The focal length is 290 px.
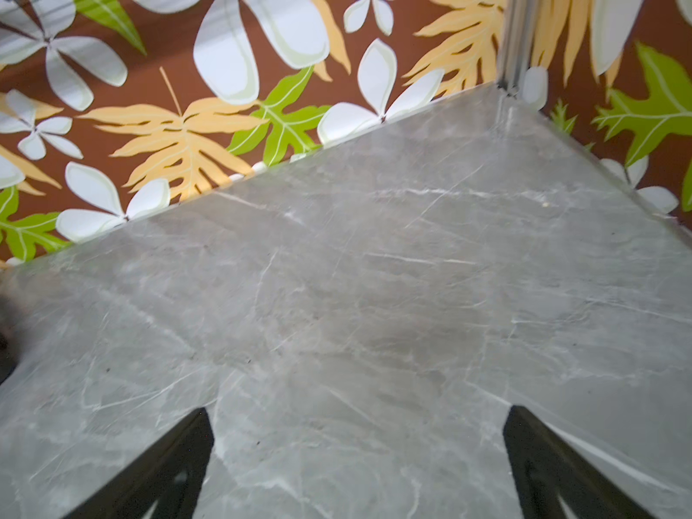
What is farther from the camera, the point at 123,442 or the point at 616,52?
the point at 616,52

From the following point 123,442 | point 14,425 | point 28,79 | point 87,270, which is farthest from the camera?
point 87,270

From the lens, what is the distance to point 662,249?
0.858 ft

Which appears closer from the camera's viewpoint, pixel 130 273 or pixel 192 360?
pixel 192 360

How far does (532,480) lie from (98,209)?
685 mm

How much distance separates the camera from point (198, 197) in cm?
50.7

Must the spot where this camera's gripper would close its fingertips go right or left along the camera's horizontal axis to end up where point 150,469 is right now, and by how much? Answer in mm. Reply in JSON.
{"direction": "left", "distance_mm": 51}

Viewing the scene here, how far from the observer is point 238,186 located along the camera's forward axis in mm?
498

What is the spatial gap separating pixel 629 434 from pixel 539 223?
0.187 m

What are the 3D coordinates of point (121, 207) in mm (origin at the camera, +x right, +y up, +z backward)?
(-407, 88, -538)

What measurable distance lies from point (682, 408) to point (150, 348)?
497 millimetres

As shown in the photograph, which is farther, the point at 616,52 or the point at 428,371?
the point at 616,52

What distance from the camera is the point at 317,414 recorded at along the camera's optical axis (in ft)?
0.864

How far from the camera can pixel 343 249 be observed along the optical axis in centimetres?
36.1

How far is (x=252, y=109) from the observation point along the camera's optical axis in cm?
46.2

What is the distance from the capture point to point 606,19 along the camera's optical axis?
0.327m

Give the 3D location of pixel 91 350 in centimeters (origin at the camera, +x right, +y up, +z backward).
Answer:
(-32.3, -10.7, -37.8)

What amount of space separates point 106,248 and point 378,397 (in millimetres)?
506

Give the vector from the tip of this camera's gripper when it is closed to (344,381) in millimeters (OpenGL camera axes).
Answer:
(-4, -56, -178)

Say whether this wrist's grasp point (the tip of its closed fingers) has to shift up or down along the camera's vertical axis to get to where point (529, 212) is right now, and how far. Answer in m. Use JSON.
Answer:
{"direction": "up", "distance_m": 0.099}

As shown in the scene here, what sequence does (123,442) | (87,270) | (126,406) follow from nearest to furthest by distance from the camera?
(123,442) < (126,406) < (87,270)

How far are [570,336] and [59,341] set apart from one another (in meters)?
0.600

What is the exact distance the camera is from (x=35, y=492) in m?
0.293

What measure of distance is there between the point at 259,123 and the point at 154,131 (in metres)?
0.158

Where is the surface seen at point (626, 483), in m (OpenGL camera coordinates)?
(0.186, -0.138, -0.188)

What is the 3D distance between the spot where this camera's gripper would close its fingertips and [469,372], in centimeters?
19.0

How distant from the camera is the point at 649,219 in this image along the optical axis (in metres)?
0.279
